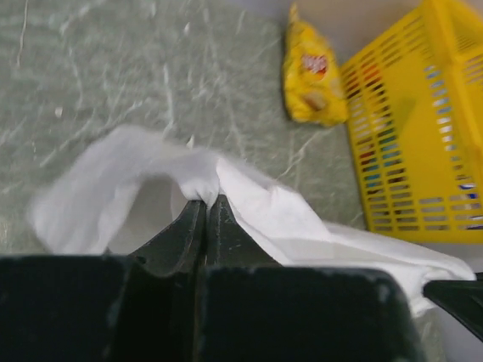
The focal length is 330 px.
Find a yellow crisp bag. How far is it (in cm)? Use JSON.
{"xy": [312, 86], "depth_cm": 64.4}
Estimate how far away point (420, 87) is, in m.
0.568
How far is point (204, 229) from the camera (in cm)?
10.4
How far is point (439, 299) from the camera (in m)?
0.290
